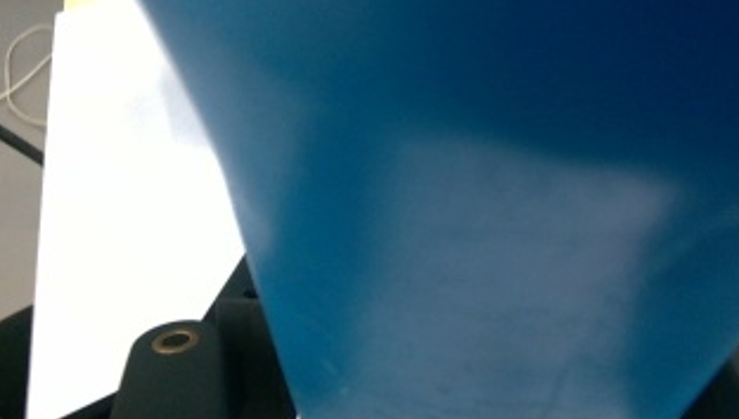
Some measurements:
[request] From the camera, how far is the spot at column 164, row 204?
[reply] 34.4 centimetres
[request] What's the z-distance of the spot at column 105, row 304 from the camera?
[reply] 31.0 centimetres
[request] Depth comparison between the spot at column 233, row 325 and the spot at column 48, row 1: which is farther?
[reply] the spot at column 48, row 1
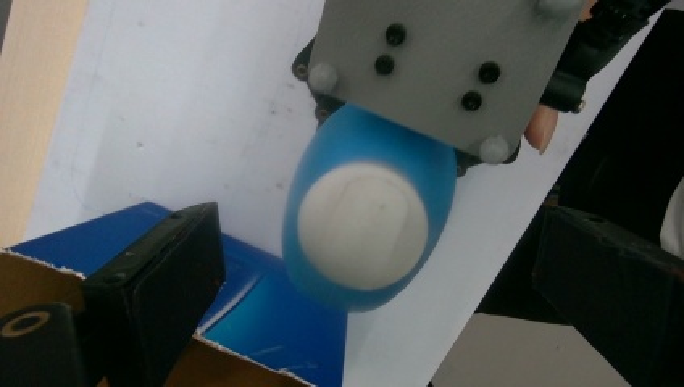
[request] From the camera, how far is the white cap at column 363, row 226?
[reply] 8.6 centimetres
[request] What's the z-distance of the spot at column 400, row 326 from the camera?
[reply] 40.6 centimetres
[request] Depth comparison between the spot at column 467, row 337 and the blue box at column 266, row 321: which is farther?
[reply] the spot at column 467, row 337
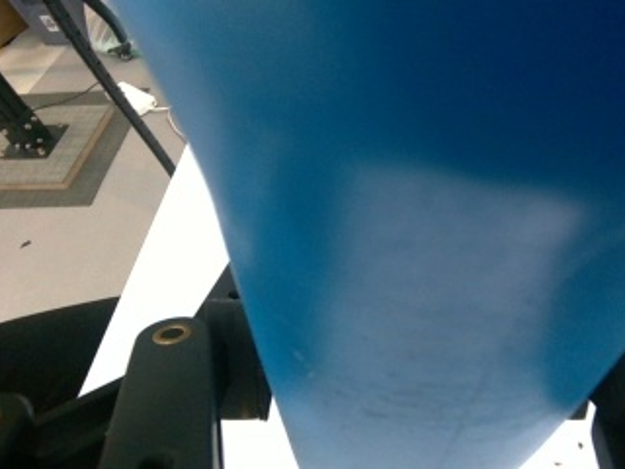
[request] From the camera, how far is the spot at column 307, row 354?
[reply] 6.5 centimetres
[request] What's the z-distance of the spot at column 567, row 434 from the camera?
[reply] 21.9 centimetres
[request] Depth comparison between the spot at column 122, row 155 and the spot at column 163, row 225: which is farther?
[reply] the spot at column 122, row 155
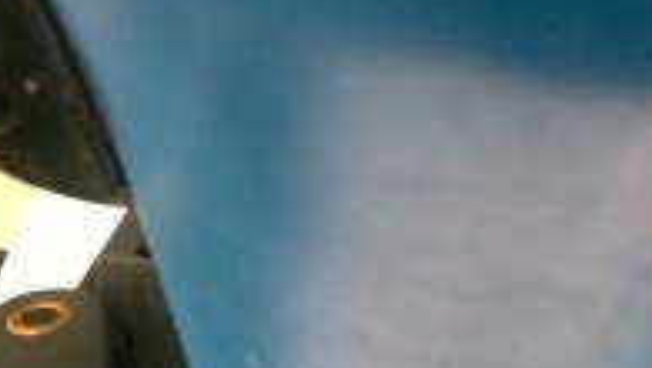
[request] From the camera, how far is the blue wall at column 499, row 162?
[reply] 4.7 centimetres
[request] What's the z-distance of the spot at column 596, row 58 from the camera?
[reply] 4.2 centimetres
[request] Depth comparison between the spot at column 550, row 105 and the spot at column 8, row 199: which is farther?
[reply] the spot at column 8, row 199
